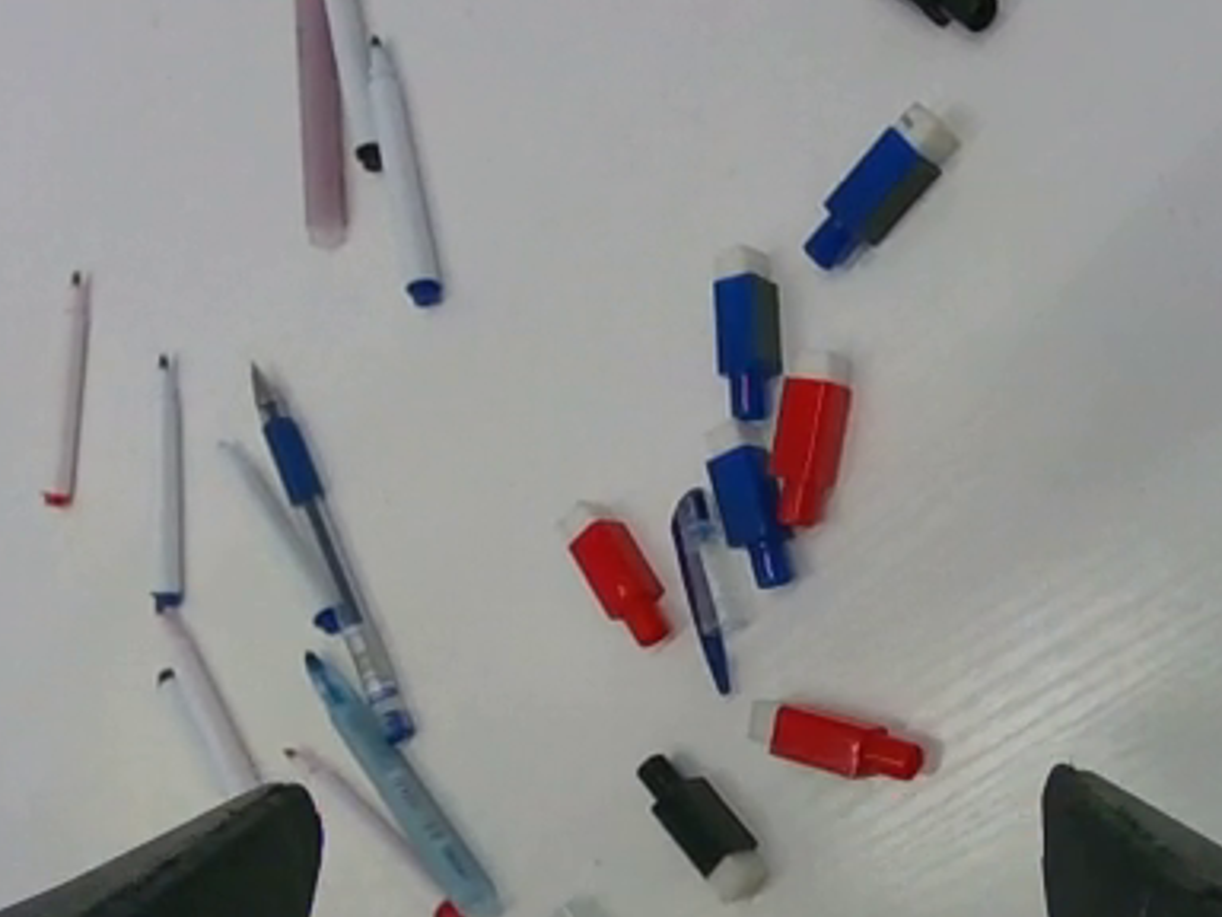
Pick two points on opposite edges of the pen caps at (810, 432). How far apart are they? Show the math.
Actual size ≈ 4.1 cm
Opposite edges: (793, 527), (824, 355)
Size in pixels = √((824 − 793)² + (527 − 355)²) = 175 px
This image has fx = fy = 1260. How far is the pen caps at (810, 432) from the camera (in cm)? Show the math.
Depth = focal length × actual size ÷ size in pixels = 1260 × 4.1 ÷ 175 = 29.5 cm
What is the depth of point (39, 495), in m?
0.49
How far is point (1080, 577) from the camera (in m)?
0.26
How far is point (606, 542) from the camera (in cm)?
32.0
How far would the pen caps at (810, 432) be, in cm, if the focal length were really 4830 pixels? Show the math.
Depth = focal length × actual size ÷ size in pixels = 4830 × 4.1 ÷ 175 = 113.2 cm
